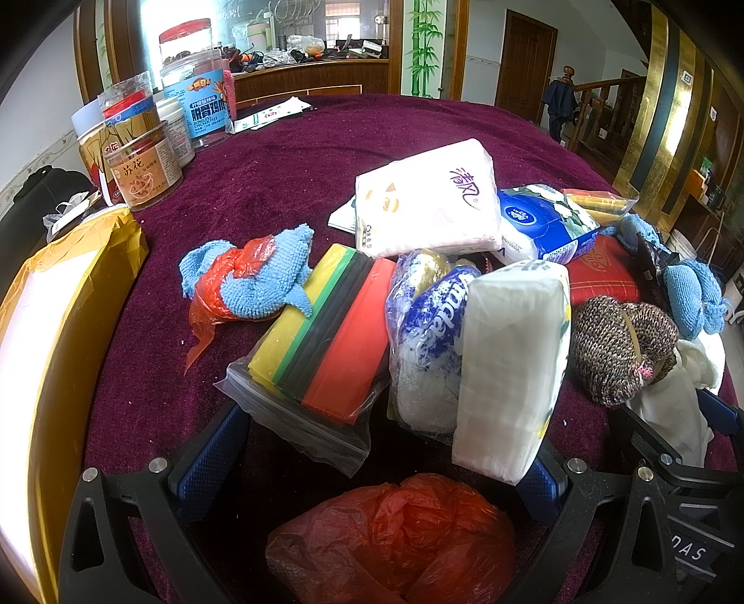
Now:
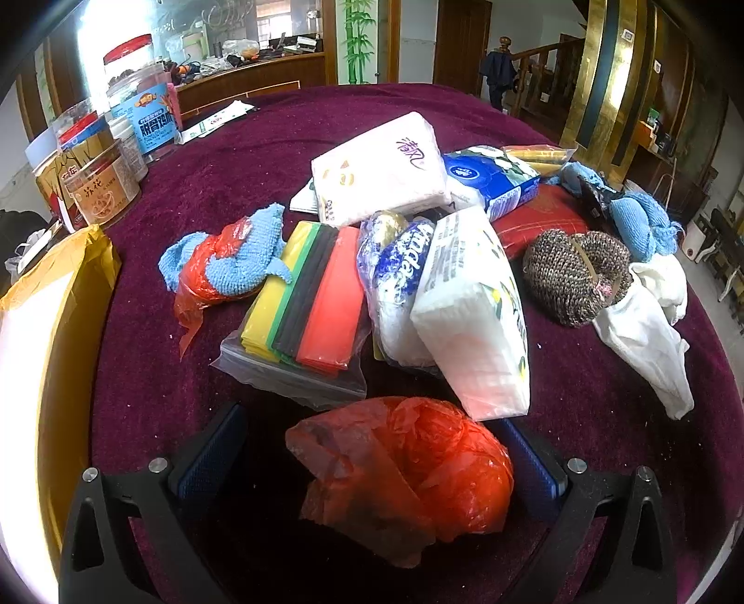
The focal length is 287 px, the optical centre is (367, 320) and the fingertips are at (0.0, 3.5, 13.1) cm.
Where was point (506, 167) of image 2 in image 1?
[565, 215]
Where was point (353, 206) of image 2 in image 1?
[393, 236]
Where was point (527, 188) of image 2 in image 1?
[584, 242]
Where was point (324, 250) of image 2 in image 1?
[354, 281]
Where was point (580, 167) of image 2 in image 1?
[639, 221]
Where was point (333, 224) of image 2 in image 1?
[369, 253]
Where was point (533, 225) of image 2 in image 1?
[583, 284]
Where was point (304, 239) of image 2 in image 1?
[334, 266]
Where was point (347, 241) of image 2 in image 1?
[380, 276]
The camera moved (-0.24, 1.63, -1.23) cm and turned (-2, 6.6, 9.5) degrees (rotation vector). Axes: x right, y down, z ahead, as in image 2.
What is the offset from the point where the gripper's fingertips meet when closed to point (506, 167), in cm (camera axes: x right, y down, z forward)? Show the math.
Match in image 1: (565, 215)
Lens distortion: too large to triangulate
Depth by eye ≈ 14.3 cm
Right of the camera ≈ 8.6 cm
Down from the camera ≈ -9.4 cm
From the fingertips = (right, down, depth) - fingertips = (8.6, -9.4, 14.3) - (0.0, 3.5, 13.1) = (8.6, -12.9, 1.2) cm
Between the fingers? no
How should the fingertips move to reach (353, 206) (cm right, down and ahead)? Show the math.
Match in image 1: (393, 236)
Lens distortion: too large to triangulate
Depth by eye ≈ 14.7 cm
Right of the camera ≈ -0.7 cm
Down from the camera ≈ -6.2 cm
From the fingertips = (right, down, depth) - fingertips = (-0.7, -6.2, 14.7) - (0.0, 3.5, 13.1) = (-0.7, -9.7, 1.6) cm
Between the fingers? no
